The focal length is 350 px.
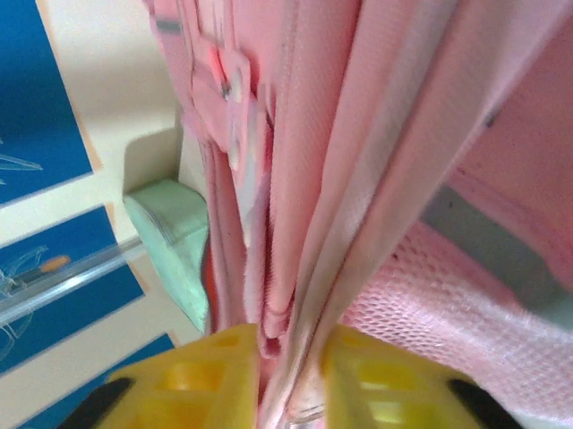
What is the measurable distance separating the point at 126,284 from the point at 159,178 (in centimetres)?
35.2

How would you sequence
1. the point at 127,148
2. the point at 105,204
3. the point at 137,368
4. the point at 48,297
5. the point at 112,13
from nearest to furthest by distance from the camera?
the point at 137,368 → the point at 112,13 → the point at 127,148 → the point at 105,204 → the point at 48,297

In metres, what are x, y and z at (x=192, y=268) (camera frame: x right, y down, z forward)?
(-0.152, 0.090, 0.584)

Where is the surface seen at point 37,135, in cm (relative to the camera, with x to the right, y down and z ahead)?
(-30.1, -9.6, 42.3)

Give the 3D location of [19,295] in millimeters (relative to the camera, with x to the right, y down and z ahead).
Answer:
(-601, 183, 787)

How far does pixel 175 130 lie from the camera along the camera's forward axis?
23.28 inches

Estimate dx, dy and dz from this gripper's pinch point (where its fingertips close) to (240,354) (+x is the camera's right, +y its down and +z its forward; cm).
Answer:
(-1.0, -0.5, -2.2)

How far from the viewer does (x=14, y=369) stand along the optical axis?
0.758 meters

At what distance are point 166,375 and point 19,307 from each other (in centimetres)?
94.5

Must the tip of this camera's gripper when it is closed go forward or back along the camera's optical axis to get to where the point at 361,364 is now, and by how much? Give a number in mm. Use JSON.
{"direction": "back", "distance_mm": 23}

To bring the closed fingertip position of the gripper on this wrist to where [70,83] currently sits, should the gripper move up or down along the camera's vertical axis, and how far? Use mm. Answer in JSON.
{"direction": "up", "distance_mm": 179}

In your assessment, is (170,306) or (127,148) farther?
(170,306)

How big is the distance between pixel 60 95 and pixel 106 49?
7.7 cm

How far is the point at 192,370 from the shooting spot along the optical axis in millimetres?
72

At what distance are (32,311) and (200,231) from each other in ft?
1.746

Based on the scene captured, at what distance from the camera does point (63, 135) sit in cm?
44.8

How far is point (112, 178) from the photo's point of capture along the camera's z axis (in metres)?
0.608

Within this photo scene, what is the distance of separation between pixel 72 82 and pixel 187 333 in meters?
0.674

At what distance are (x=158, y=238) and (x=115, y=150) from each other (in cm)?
15.2

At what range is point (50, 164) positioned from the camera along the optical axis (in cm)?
48.3

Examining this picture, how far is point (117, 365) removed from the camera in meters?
0.818

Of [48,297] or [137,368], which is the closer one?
[137,368]

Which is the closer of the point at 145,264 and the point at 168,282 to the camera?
the point at 168,282

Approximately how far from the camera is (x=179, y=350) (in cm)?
7.4

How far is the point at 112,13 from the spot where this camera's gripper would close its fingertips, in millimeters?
378

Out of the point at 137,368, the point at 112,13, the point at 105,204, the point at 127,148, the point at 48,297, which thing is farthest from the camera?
the point at 48,297

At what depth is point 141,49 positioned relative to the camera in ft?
1.309
